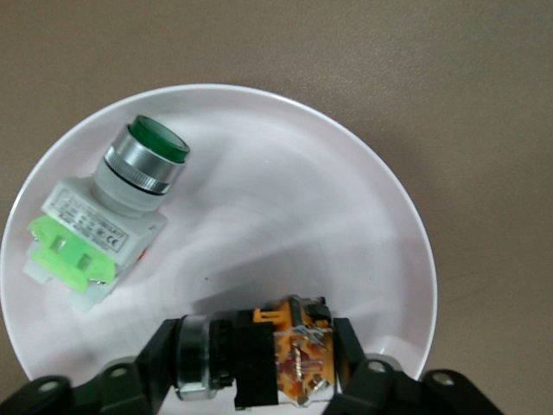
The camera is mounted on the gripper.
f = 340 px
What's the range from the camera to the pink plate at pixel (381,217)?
5.7 inches
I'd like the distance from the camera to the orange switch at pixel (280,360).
5.4 inches
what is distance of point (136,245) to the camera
5.1 inches
